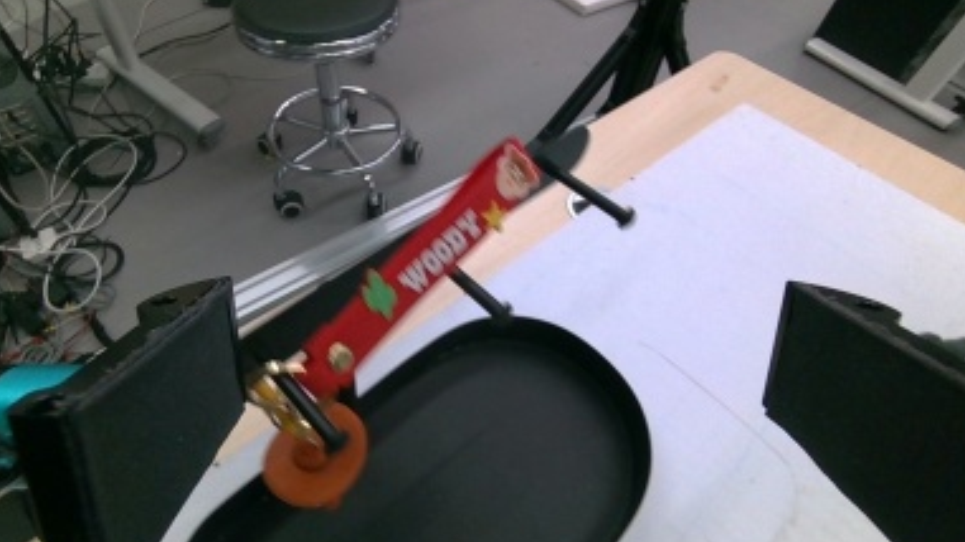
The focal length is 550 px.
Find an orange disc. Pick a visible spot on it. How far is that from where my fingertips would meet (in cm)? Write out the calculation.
Where the fingertips would meet: at (495, 307), depth ≈ 11.4 cm
Orange disc: at (315, 469), depth ≈ 21.0 cm
Ahead = object depth - fingertip depth = 21.0 - 11.4 = 9.6 cm
Right of the fingertips ≈ -6.1 cm
Down from the fingertips ≈ 6.8 cm
Total distance = sqrt(ahead^2 + right^2 + down^2) = sqrt(9.6^2 + (-6.1)^2 + 6.8^2) = 13.3 cm
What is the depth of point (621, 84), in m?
1.415
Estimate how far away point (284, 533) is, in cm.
30.3
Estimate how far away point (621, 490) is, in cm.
32.4
